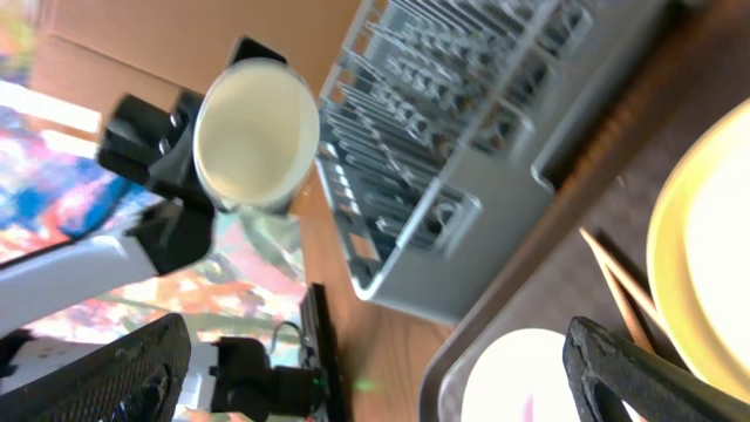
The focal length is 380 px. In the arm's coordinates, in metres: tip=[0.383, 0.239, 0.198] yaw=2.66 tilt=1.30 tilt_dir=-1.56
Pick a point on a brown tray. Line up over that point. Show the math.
Brown tray: at (688, 86)
Going straight down, the gripper lands at: (741, 407)
Gap right in the image ≈ 0.051 m (measured parallel to the ground, though from here the point appears left of the landing spot)
Gap up in the image ≈ 0.180 m
Image right, in the arm's axes = (cos(yaw), sin(yaw)) = (cos(2.66), sin(2.66)) = (-0.886, 0.463)
Image up, in the arm's axes = (-sin(yaw), cos(yaw)) = (-0.463, -0.886)
Move = gap right × image right + gap up × image up = 0.051 × (-0.886, 0.463) + 0.180 × (-0.463, -0.886) = (-0.129, -0.136) m
New position = tip + move = (0.383, 0.239) + (-0.129, -0.136) = (0.254, 0.103) m
Distance to move = √((-0.129)² + (-0.136)²) = 0.187 m
Already lined up (within 0.02 m)? 0.187 ≥ 0.02, so no
